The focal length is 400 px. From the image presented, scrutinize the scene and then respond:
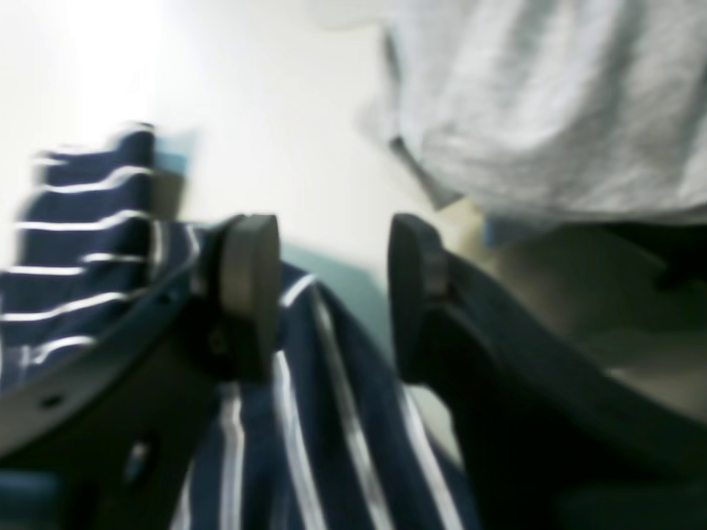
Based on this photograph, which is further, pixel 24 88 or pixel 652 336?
pixel 24 88

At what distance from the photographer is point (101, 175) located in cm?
22.6

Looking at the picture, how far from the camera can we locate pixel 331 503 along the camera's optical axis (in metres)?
0.176

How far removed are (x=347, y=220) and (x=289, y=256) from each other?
0.123 feet

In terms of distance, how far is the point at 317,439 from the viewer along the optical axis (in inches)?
6.66

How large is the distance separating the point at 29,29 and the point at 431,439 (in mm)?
410

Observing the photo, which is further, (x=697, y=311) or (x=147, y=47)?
(x=147, y=47)

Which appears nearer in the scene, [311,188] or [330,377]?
[330,377]

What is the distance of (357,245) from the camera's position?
0.219 m

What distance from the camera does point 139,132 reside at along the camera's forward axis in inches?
9.65

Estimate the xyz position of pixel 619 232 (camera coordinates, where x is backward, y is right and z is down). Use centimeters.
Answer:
(-20.5, 13.0, -1.6)

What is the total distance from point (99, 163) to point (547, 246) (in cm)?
25.6

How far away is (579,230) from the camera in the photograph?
0.209m

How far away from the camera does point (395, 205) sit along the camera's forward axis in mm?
224

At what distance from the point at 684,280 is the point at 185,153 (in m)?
0.277

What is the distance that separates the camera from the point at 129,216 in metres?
0.203

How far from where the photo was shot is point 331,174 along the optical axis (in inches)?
9.21

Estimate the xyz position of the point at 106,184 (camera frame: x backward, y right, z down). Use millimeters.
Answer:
(-221, -140, -46)

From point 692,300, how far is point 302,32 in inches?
10.56

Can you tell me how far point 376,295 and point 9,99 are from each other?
308 millimetres

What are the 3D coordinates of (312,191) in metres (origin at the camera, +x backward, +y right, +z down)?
(-0.231, -0.024, -0.043)
